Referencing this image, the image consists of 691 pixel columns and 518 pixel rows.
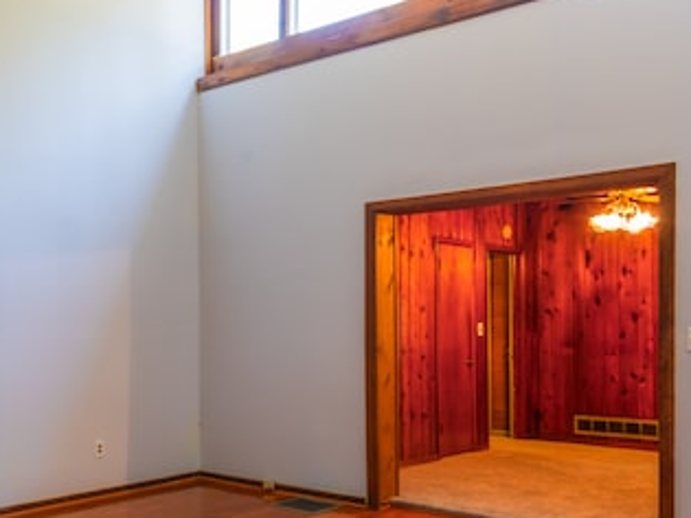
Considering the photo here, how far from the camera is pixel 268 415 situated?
579 centimetres

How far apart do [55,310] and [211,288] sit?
1379 millimetres

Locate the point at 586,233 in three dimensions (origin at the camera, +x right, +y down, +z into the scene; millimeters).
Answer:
(2399, -235, 8704)

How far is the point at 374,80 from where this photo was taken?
545cm

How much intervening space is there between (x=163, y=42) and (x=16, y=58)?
4.38ft

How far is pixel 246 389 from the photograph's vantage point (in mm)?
5904

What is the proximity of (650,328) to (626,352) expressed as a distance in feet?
1.09

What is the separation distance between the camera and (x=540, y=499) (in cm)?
560

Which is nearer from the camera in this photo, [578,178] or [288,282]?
[578,178]

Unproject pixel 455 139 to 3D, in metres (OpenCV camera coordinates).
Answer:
(0.64, -0.72, 5.13)

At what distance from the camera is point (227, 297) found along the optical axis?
19.9 feet

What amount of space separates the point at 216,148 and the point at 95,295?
1565 millimetres

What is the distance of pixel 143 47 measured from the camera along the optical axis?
5891 mm

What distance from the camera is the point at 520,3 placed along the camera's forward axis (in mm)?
4928

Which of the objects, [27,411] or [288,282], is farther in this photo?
[288,282]

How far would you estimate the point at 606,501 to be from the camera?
5542mm

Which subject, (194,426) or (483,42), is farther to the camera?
(194,426)

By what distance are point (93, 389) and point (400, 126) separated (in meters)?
2.70

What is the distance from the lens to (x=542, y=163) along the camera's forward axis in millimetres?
4818

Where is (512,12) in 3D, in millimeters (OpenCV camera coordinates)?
(930, -1416, 4967)

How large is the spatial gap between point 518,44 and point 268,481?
10.9ft
